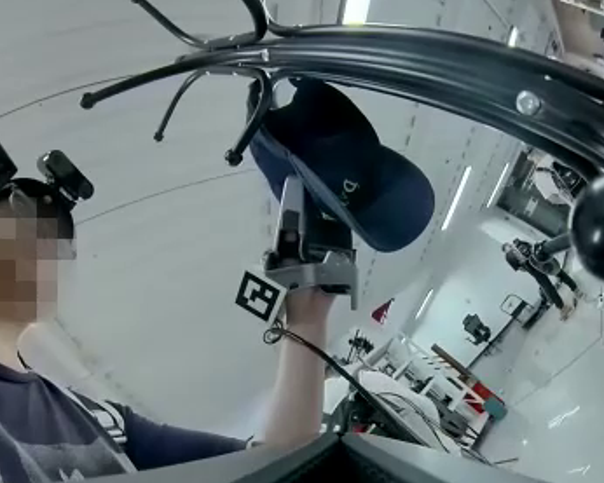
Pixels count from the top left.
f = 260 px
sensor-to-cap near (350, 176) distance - 32.3 cm
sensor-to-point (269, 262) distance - 31.3 cm
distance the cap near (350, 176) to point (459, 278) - 587.1 cm
